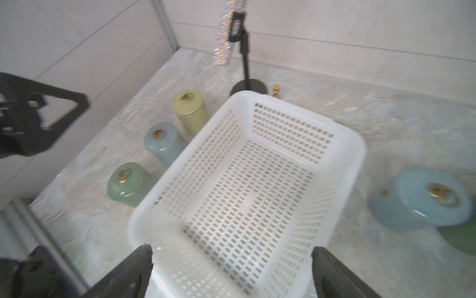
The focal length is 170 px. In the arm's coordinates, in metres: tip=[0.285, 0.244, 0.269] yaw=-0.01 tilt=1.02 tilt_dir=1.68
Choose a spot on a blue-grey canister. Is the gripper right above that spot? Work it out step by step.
Blue-grey canister: at (164, 143)
Where the gripper would land: (258, 261)
Gap right in the image ≈ -0.179 m
Gap up in the image ≈ 0.203 m
Image right, in the arm's axes = (cos(yaw), sin(yaw)) = (cos(-0.01), sin(-0.01)) = (1.000, -0.010)
Image up, in the arm's axes = (-sin(yaw), cos(yaw)) = (0.010, 1.000)
Move = gap right × image right + gap up × image up = -0.179 × (1.000, -0.010) + 0.203 × (0.010, 1.000) = (-0.177, 0.205) m
Target = tip + move = (0.285, 0.244) + (-0.177, 0.205) = (0.108, 0.449) m
Length of the move = √((-0.177)² + 0.205²) = 0.271 m
Lined up (within 0.02 m)? 0.271 ≥ 0.02, so no
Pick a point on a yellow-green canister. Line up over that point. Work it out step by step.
Yellow-green canister: at (189, 106)
Where the gripper would land: (258, 261)
Gap right in the image ≈ -0.136 m
Gap up in the image ≈ 0.299 m
Image right, in the arm's axes = (cos(yaw), sin(yaw)) = (cos(-0.01), sin(-0.01)) = (1.000, -0.010)
Image up, in the arm's axes = (-sin(yaw), cos(yaw)) = (0.010, 1.000)
Move = gap right × image right + gap up × image up = -0.136 × (1.000, -0.010) + 0.299 × (0.010, 1.000) = (-0.133, 0.300) m
Target = tip + move = (0.285, 0.244) + (-0.133, 0.300) = (0.152, 0.544) m
Length of the move = √((-0.133)² + 0.300²) = 0.328 m
Lined up before moving (within 0.02 m)? 0.328 ≥ 0.02, so no
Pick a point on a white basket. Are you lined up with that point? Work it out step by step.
White basket: at (233, 217)
Where the gripper would land: (258, 261)
Gap right in the image ≈ -0.045 m
Gap up in the image ≈ 0.074 m
Image right, in the arm's axes = (cos(yaw), sin(yaw)) = (cos(-0.01), sin(-0.01)) = (1.000, -0.010)
Image up, in the arm's axes = (-sin(yaw), cos(yaw)) = (0.010, 1.000)
Move = gap right × image right + gap up × image up = -0.045 × (1.000, -0.010) + 0.074 × (0.010, 1.000) = (-0.044, 0.074) m
Target = tip + move = (0.285, 0.244) + (-0.044, 0.074) = (0.241, 0.318) m
Length of the move = √((-0.044)² + 0.074²) = 0.086 m
Lined up (within 0.02 m)? 0.086 ≥ 0.02, so no
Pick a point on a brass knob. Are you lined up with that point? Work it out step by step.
Brass knob: at (276, 86)
Where the gripper would land: (258, 261)
Gap right in the image ≈ 0.081 m
Gap up in the image ≈ 0.371 m
Image right, in the arm's axes = (cos(yaw), sin(yaw)) = (cos(-0.01), sin(-0.01)) = (1.000, -0.010)
Image up, in the arm's axes = (-sin(yaw), cos(yaw)) = (0.010, 1.000)
Move = gap right × image right + gap up × image up = 0.081 × (1.000, -0.010) + 0.371 × (0.010, 1.000) = (0.085, 0.370) m
Target = tip + move = (0.285, 0.244) + (0.085, 0.370) = (0.370, 0.614) m
Length of the move = √(0.085² + 0.370²) = 0.380 m
Lined up (within 0.02 m)? 0.380 ≥ 0.02, so no
